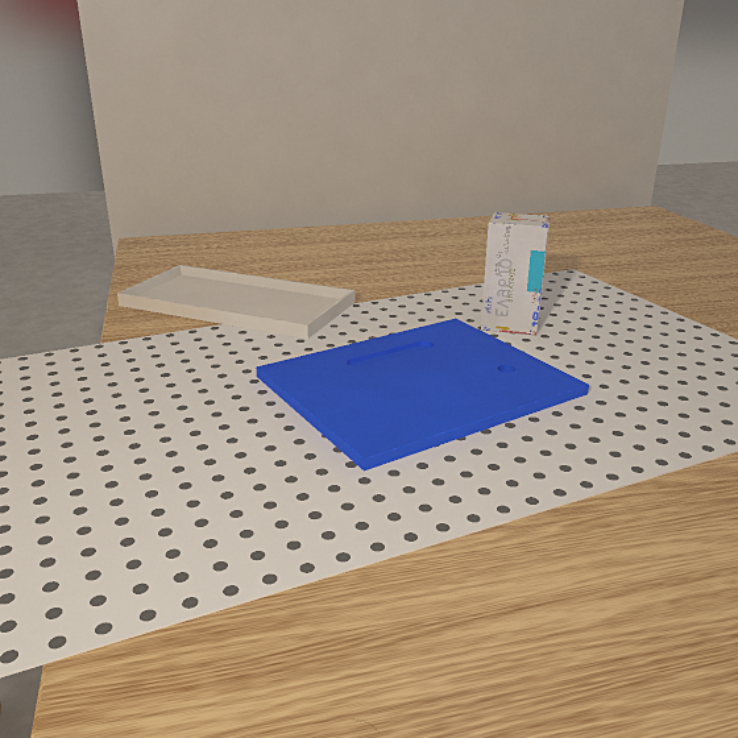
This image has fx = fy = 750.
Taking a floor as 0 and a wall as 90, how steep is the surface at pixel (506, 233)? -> Roughly 90°
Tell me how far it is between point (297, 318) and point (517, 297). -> Roughly 194mm
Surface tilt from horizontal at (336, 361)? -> Roughly 0°
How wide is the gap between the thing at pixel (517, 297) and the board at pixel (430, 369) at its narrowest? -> Roughly 14mm
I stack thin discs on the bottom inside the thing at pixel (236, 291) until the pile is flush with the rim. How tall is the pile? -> Roughly 10mm
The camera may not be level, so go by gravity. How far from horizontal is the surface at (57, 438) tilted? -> Roughly 0°
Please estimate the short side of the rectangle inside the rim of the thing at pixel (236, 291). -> Roughly 92mm
